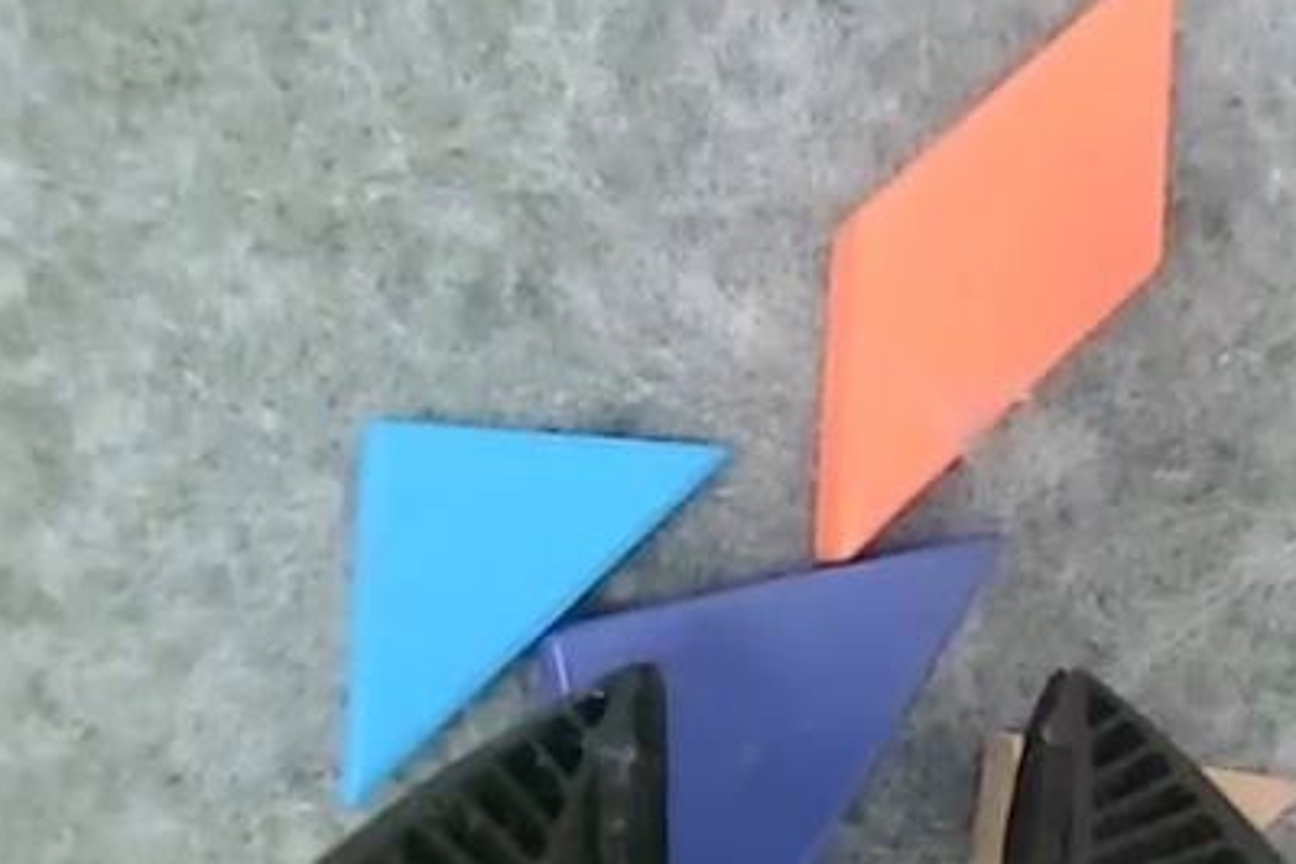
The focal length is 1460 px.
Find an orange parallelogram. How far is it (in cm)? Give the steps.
Position in the image: (1018, 228)
Edge pixels: (913, 167), (1075, 340)
Apparent size = √((1075 − 913)² + (340 − 167)²) = 237 px
Physical size ≈ 2.5 cm
Distance from the camera = focal length × physical size ÷ apparent size = 1460 × 2.5 ÷ 237 = 15.4 cm
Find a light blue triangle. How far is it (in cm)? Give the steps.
Position in the image: (492, 527)
Edge pixels: (362, 445), (537, 632)
Apparent size = √((537 − 362)² + (632 − 445)²) = 256 px
Physical size ≈ 2.4 cm
Distance from the camera = focal length × physical size ÷ apparent size = 1460 × 2.4 ÷ 256 = 13.7 cm
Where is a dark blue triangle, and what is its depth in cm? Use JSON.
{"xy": [794, 677], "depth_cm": 14.4}
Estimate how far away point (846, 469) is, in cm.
14.8
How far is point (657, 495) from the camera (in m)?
0.141
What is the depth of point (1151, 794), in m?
0.113
